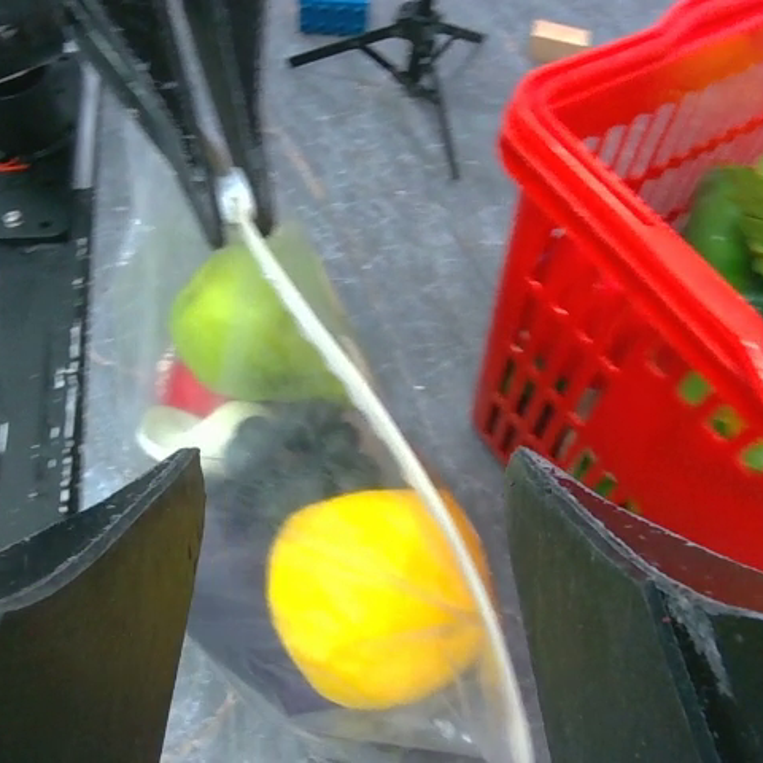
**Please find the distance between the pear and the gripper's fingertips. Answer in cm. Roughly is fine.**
Approximately 13 centimeters.

